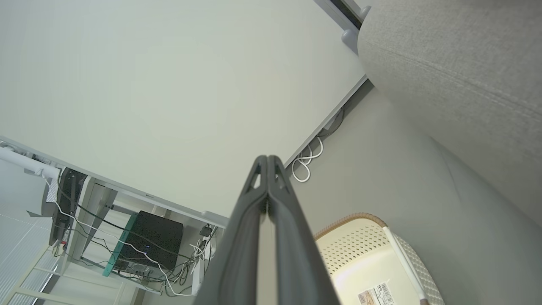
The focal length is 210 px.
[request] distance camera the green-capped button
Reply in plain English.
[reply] I don't see any green-capped button in this image.
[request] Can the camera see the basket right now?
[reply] yes
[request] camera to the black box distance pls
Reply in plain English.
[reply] Looks like 184.5 cm.
